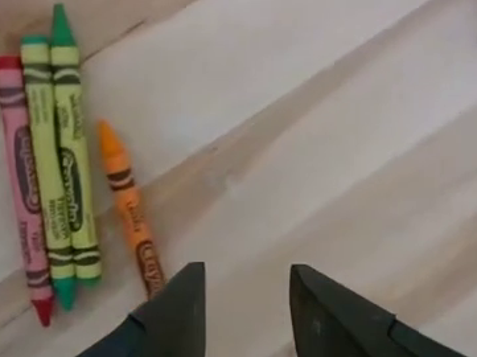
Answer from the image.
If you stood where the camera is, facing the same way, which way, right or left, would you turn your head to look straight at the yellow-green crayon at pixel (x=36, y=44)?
left
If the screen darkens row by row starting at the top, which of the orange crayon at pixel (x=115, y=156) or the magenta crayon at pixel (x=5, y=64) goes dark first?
the magenta crayon
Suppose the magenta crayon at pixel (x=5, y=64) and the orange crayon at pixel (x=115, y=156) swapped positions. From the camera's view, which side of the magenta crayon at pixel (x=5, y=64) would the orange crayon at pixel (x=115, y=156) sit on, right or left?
left
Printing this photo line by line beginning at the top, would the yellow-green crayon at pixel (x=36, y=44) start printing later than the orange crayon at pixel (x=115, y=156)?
no
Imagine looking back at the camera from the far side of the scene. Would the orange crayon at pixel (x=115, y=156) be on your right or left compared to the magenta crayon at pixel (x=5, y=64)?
left
